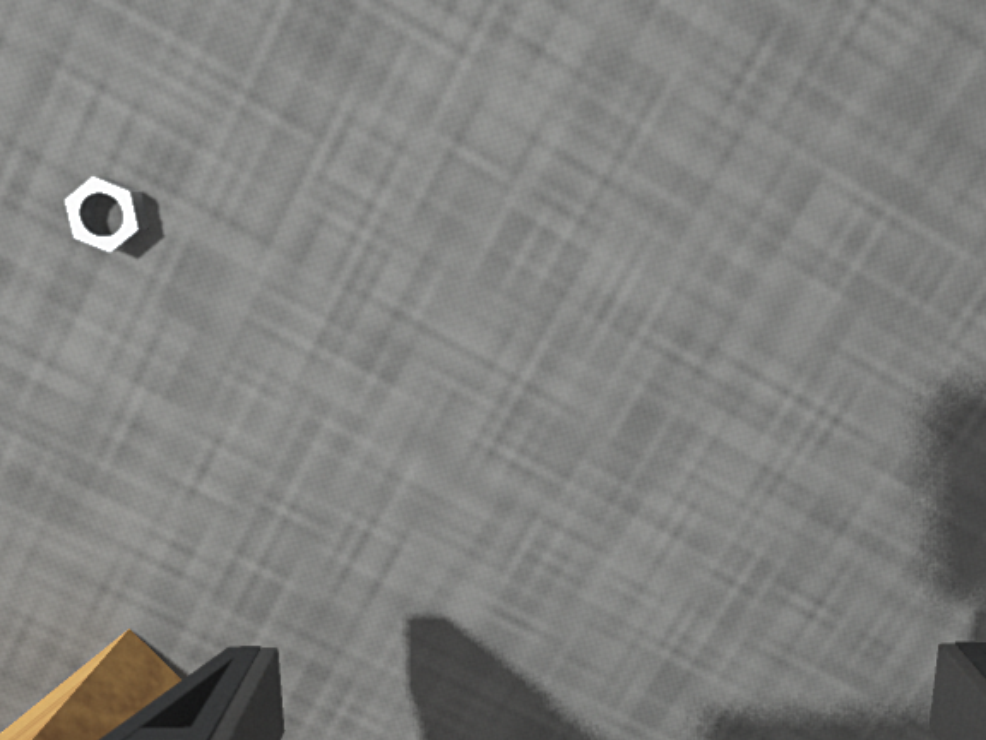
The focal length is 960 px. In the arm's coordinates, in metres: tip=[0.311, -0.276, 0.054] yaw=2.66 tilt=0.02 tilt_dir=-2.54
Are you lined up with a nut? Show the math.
Nut: at (86, 213)
Where the gripper would land: (588, 570)
Error right in the picture ≈ -0.077 m
Error up in the picture ≈ 0.059 m
Picture right, in the arm's axes = (cos(yaw), sin(yaw)) = (cos(2.66), sin(2.66)) = (-0.886, 0.463)
Picture up, in the arm's axes = (-sin(yaw), cos(yaw)) = (-0.463, -0.886)
Move = error right × picture right + error up × picture up = -0.077 × (-0.886, 0.463) + 0.059 × (-0.463, -0.886) = (0.041, -0.088) m
New position = tip + move = (0.311, -0.276) + (0.041, -0.088) = (0.352, -0.364) m
Length of the move = √(0.041² + (-0.088)²) = 0.097 m
Lined up (within 0.02 m)? 0.097 ≥ 0.02, so no
